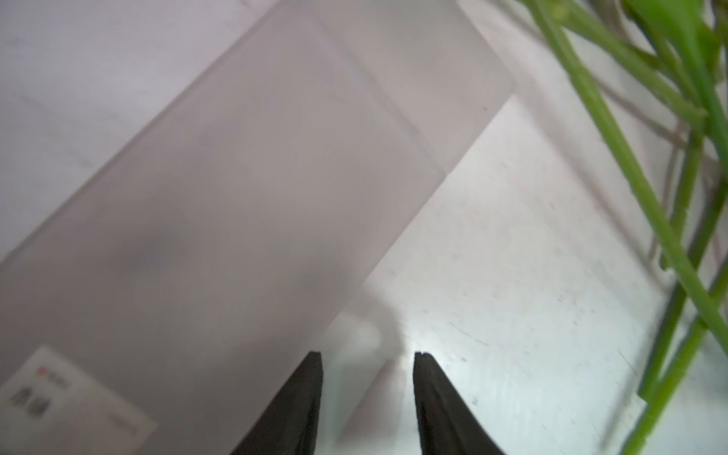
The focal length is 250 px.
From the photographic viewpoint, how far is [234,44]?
8.8cm

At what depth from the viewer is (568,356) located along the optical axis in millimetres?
125

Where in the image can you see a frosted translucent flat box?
(236, 196)

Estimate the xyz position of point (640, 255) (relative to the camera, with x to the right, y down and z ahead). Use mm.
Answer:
(147, 16, 135)

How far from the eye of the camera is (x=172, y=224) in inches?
3.25

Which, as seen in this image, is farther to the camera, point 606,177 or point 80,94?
point 606,177

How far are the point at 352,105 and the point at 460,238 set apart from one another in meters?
0.07

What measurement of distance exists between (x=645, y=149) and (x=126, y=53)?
23.2 cm

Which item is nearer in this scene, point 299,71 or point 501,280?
point 299,71

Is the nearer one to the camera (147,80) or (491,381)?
(147,80)

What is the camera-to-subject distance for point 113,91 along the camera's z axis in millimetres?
79

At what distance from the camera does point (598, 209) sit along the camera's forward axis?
0.13 metres

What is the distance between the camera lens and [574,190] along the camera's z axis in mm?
123

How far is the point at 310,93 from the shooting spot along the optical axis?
9.4cm

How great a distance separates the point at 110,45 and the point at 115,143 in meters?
0.03

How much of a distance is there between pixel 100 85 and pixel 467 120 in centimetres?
13.0

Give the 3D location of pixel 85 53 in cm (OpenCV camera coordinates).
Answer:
(-8.5, -4.9, 7.7)

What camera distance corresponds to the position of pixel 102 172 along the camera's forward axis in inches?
3.08
